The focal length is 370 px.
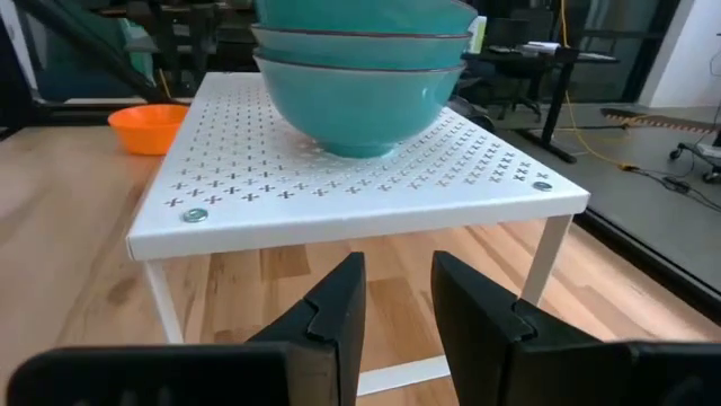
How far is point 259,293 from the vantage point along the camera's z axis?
0.31 meters

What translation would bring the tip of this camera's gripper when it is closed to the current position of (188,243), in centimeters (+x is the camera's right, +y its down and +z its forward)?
(-8.2, -0.3, 3.3)

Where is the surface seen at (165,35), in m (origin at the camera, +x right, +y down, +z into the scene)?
(-0.243, -0.201, 0.427)

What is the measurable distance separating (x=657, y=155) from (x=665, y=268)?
3607mm

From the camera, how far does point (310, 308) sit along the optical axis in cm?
6.8

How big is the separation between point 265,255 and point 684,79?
497.5 centimetres

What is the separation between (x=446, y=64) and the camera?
0.18 meters

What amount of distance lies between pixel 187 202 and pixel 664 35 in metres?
5.01

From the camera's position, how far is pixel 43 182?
448 millimetres

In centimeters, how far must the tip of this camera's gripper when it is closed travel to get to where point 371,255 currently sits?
25.1

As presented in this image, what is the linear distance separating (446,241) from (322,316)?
1.084 ft

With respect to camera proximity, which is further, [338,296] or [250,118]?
[250,118]

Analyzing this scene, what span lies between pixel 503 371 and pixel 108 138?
2.321 feet

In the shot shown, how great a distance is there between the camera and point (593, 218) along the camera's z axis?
41.2cm

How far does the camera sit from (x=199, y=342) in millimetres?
267

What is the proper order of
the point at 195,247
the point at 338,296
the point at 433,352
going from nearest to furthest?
the point at 338,296
the point at 195,247
the point at 433,352

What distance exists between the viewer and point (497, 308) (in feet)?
0.22

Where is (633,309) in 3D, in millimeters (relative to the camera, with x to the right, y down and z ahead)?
(231, 92, 312)

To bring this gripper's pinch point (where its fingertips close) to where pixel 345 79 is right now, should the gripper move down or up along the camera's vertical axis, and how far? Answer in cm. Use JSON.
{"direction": "up", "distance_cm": 7.4}

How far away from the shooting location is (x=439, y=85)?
7.07 inches

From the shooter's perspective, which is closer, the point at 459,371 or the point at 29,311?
the point at 459,371

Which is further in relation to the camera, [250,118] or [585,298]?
[585,298]

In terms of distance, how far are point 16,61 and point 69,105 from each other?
0.345 ft

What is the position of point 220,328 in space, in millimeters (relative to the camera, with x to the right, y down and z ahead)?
(-112, 94, 272)

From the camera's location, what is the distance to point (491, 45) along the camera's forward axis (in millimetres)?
2601

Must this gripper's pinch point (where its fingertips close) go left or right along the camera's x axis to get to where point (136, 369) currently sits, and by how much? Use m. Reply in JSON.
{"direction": "left", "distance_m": 0.032}

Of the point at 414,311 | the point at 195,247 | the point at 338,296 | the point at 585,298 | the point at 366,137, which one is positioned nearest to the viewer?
the point at 338,296
